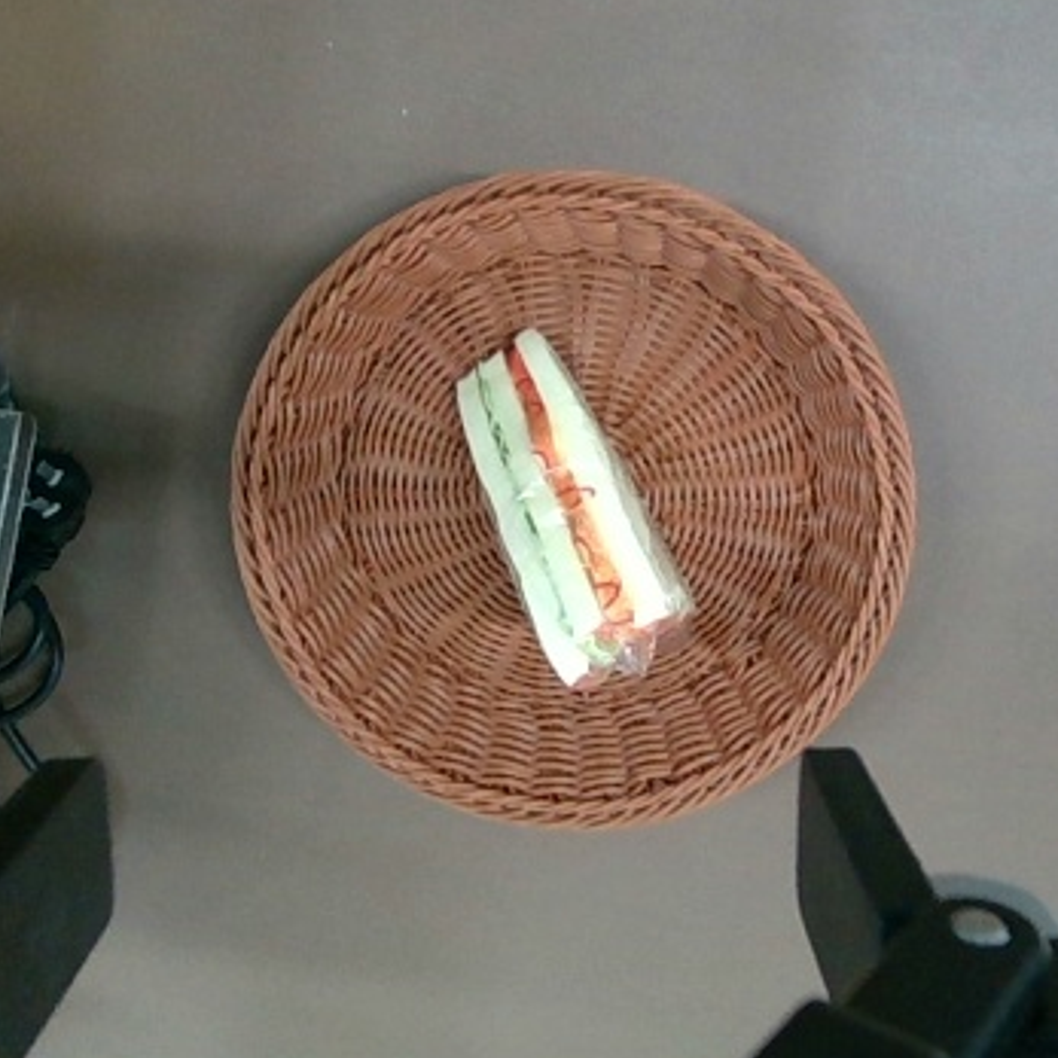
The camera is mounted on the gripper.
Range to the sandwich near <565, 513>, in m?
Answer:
Depth: 0.460 m.
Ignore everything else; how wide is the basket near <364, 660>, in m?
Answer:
My estimate is 0.294 m.
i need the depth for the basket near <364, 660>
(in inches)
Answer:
It's roughly 21.4 in from the lens.
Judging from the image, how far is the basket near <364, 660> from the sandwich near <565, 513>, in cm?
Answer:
approx 15.0 cm
